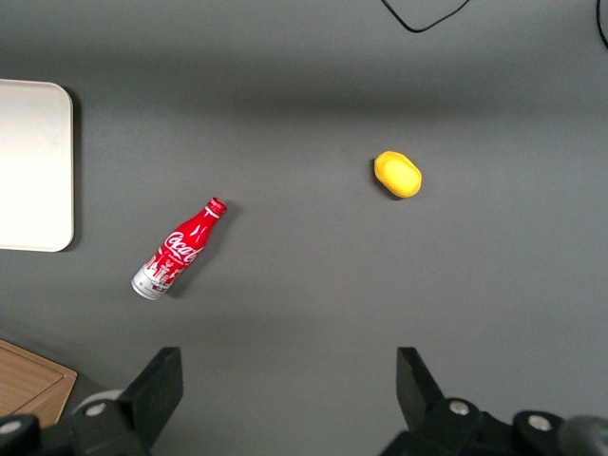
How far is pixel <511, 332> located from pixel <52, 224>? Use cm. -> 79.5 cm
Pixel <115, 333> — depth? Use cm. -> 62.0 cm
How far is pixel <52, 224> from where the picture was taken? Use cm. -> 60.2 cm
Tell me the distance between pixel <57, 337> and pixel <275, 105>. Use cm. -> 53.9 cm
